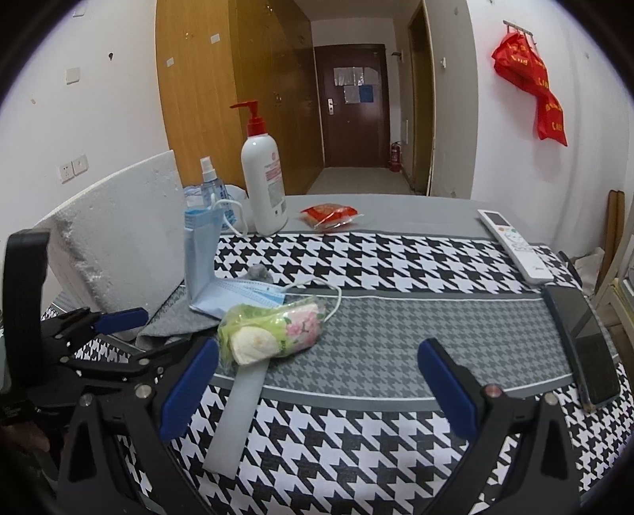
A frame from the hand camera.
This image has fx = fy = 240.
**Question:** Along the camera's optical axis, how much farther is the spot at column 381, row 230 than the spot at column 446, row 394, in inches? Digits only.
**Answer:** 10.4

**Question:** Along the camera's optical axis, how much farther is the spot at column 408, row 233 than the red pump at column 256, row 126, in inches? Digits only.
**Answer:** 1.8

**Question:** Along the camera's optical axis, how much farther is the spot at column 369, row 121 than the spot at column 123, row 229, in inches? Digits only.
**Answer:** 113.6

